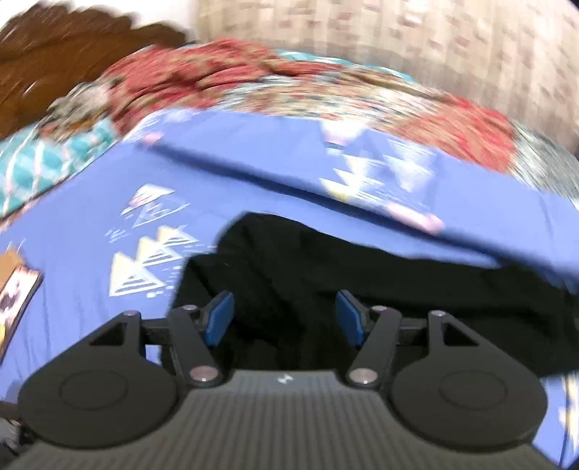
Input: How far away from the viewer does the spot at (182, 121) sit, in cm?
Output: Relative to the camera, the spot at (182, 121) sits at a depth of 51.6 cm.
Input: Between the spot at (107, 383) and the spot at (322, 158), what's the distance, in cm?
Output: The straight-line distance between the spot at (107, 383) and the spot at (322, 158) is 41.0 cm.
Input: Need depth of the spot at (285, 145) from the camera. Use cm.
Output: The camera sees the spot at (285, 145) at a depth of 44.2 cm.
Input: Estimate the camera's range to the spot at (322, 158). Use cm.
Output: The spot at (322, 158) appears at a camera distance of 41.4 cm.
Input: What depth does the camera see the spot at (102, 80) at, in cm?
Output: In this image, the depth of the spot at (102, 80) is roughly 53.3 cm.
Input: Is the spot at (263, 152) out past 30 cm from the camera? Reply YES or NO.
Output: YES
